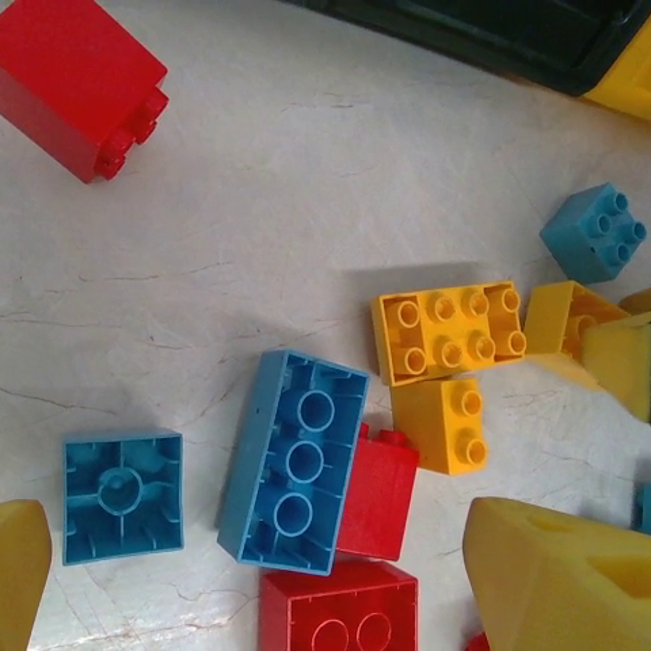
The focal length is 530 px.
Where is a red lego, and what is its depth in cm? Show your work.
Location: (360, 609)
Edges: (261, 605), (417, 605)
Size in pixels = 417 − 261 = 156 px
Real size ≈ 5.1 cm
Distance = focal length × real size ÷ size in pixels = 530 × 5.1 ÷ 156 = 17.3 cm
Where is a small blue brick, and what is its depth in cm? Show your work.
Location: (592, 236)
Edges: (569, 197), (619, 271)
Size in pixels = √((619 − 569)² + (271 − 197)²) = 89 px
Real size ≈ 4.1 cm
Distance = focal length × real size ÷ size in pixels = 530 × 4.1 ÷ 89 = 24.4 cm
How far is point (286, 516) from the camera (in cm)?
16.5
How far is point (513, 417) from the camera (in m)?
0.23
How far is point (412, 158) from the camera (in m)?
0.22
